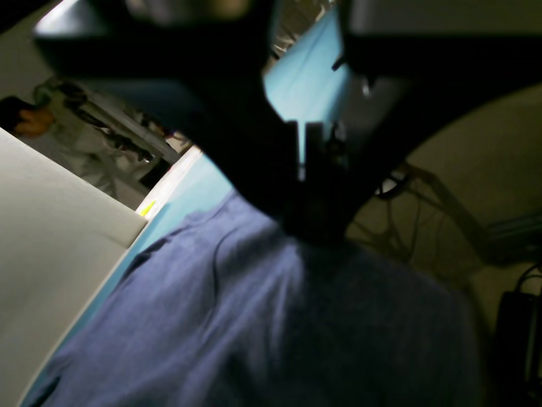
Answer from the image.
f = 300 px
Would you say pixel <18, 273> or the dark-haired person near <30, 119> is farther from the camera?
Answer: the dark-haired person near <30, 119>
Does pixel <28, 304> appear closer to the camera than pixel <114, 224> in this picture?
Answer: yes
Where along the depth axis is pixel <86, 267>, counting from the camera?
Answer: approx. 82.0 centimeters
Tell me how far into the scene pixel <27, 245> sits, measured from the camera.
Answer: approx. 76.2 centimeters
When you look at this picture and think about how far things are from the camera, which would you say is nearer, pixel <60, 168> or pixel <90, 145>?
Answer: pixel <60, 168>
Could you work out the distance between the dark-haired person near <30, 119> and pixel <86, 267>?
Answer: approx. 135.5 centimeters
